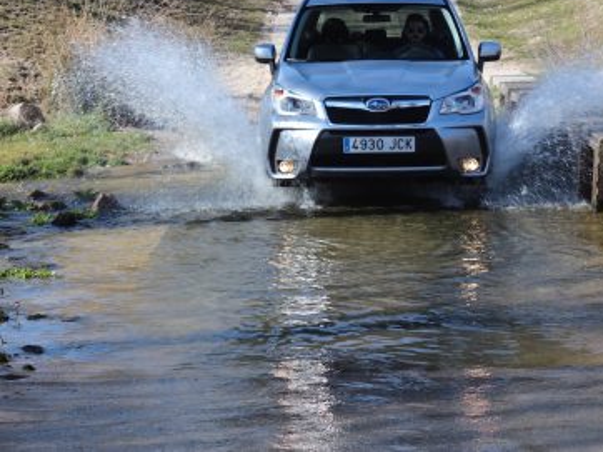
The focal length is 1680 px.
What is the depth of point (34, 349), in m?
7.805
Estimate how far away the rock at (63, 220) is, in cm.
1166.4
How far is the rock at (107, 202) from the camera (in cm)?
1229.7
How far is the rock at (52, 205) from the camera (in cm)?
1249.2
